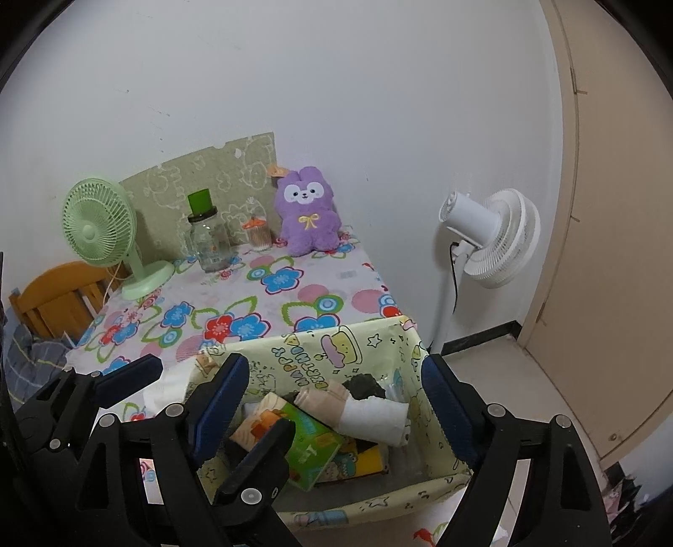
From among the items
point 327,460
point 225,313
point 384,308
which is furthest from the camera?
point 225,313

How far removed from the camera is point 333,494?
0.172m

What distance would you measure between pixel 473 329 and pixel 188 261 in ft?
3.839

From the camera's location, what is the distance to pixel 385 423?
17.0cm

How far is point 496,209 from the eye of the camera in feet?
1.876

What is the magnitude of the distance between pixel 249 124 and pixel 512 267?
2.360 feet

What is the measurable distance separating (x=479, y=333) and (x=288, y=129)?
1.157 m

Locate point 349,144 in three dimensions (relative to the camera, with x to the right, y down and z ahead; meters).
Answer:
(0.039, -0.366, 0.589)

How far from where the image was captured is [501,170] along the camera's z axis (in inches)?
26.28

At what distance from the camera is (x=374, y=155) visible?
0.612m

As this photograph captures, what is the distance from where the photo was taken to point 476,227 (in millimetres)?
566

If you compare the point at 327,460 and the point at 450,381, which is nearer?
the point at 450,381

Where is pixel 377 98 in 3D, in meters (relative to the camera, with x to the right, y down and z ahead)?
(0.111, -0.485, 0.526)

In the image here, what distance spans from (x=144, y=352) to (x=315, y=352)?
1.105 ft

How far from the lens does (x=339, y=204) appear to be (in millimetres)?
671

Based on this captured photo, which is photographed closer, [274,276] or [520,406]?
[274,276]

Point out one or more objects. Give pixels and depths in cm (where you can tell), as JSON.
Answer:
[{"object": "flowered table", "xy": [274, 303], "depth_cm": 42.9}, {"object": "white floor fan", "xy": [492, 236], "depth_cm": 56.3}, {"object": "pale yellow fabric box", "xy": [370, 345], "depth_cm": 22.8}, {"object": "wooden chair", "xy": [59, 295]}, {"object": "door", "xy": [610, 211]}]

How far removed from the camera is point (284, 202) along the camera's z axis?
55.6 centimetres
